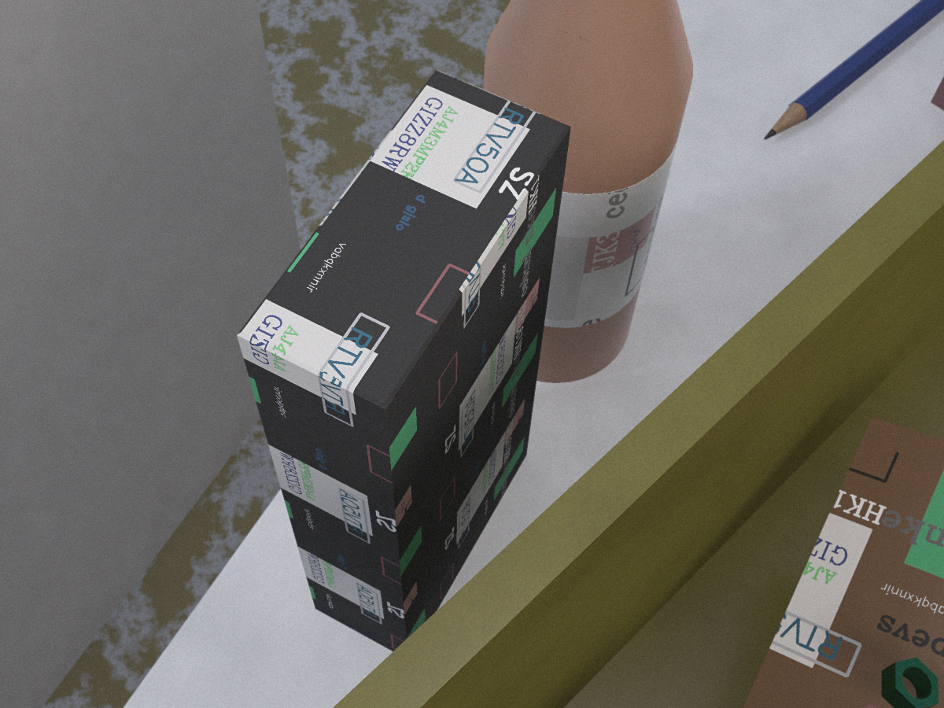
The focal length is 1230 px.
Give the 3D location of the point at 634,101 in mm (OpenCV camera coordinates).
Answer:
(44, -68, 331)

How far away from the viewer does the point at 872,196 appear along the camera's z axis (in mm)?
504

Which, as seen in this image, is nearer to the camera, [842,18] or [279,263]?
[842,18]

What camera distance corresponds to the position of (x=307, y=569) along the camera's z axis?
376 millimetres

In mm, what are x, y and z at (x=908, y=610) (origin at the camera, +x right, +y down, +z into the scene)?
(121, 71, 341)

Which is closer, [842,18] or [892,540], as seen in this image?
[892,540]

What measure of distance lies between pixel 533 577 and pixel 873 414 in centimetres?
24.9

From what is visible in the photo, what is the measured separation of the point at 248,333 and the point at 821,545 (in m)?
0.191

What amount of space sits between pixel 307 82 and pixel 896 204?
136.3 centimetres

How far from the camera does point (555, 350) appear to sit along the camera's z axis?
43.6cm

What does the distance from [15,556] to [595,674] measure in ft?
2.399

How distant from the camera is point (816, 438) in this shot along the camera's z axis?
417mm

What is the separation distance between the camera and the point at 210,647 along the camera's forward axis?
405 mm

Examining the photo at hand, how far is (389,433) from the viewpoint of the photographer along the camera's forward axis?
259 mm

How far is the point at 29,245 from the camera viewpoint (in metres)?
0.825

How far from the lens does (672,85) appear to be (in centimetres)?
33.7

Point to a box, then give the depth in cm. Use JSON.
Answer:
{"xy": [411, 353], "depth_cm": 25.4}

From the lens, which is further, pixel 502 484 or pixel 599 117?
pixel 502 484
